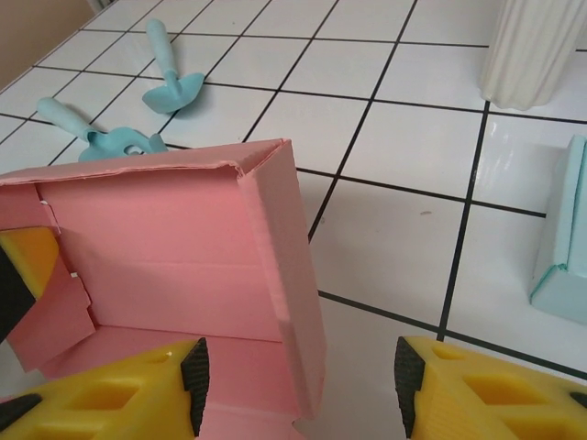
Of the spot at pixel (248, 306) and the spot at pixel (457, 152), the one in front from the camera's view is the spot at pixel (248, 306).
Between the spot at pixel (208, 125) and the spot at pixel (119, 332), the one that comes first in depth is the spot at pixel (119, 332).
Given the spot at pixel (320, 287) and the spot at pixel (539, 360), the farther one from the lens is the spot at pixel (320, 287).
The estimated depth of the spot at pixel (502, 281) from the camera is 22.1 cm.
